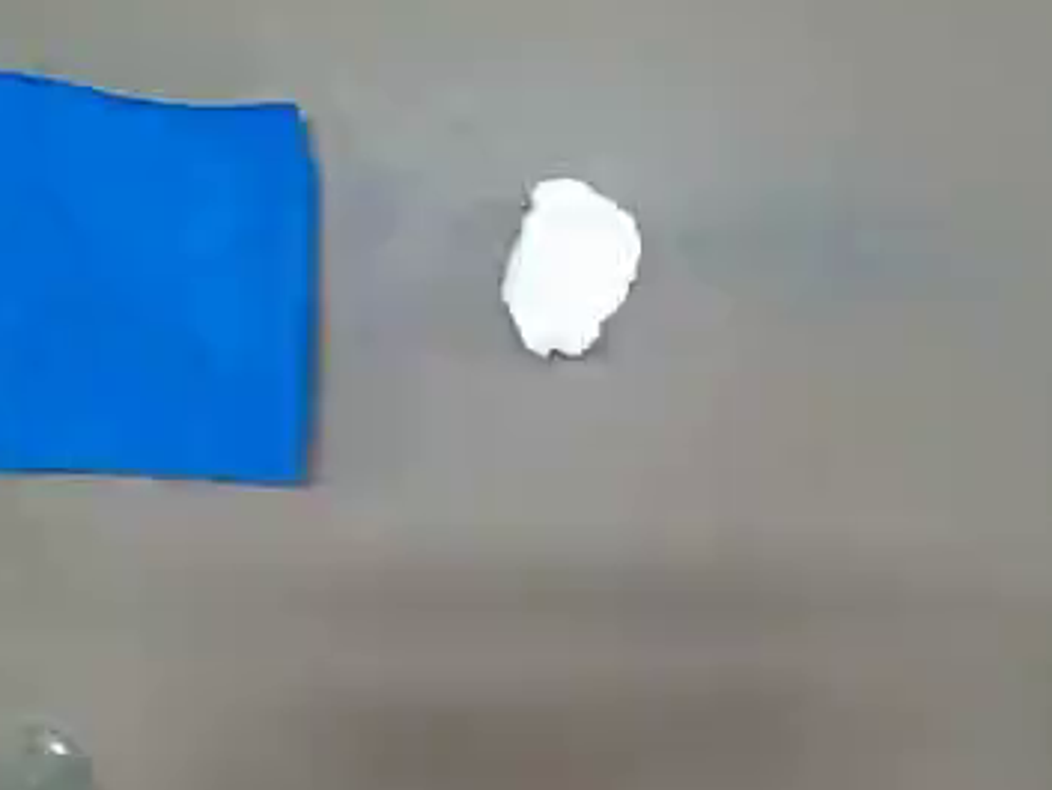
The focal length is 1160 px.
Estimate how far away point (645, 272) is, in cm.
58.4
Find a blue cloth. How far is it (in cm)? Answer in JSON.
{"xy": [126, 275], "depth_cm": 55.6}
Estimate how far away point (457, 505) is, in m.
0.601
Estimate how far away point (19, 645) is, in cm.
61.4
